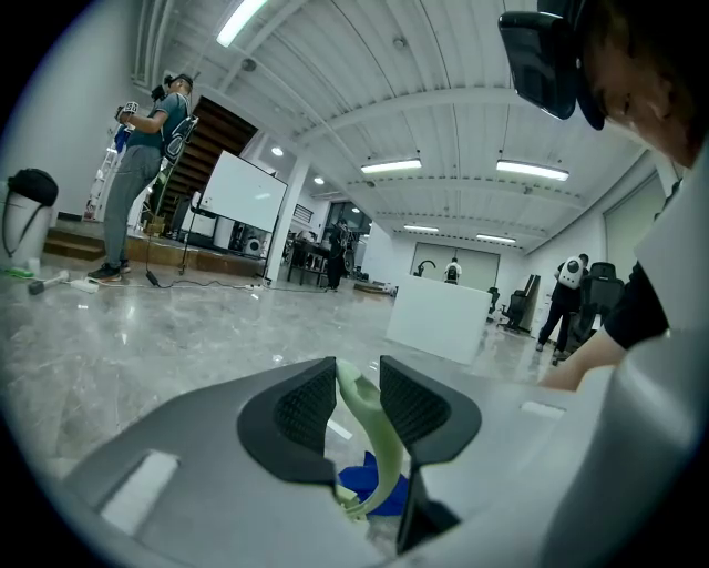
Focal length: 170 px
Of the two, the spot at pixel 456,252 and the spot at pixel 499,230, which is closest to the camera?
the spot at pixel 499,230
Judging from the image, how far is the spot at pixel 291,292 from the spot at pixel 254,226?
roughly 3.9 ft
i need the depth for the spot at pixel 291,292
roughly 7.8 ft
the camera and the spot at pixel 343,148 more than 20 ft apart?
no
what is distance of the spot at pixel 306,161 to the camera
roughly 9.8 ft
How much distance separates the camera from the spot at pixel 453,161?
roughly 8.0 ft
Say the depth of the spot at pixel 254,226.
roughly 7.4 ft
